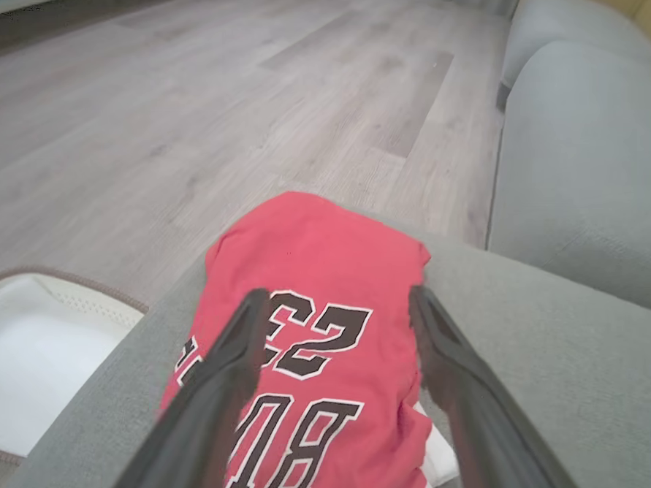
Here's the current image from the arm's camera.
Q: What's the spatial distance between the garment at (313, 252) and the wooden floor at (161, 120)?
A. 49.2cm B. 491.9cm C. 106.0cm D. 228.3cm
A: C
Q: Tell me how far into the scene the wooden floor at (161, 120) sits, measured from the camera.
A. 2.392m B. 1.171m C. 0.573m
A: B
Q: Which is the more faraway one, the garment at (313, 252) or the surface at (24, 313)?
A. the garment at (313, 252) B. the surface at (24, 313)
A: B
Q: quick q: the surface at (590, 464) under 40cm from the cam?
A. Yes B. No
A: A
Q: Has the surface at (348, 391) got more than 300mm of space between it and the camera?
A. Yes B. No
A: B
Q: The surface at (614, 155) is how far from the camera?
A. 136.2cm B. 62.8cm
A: B
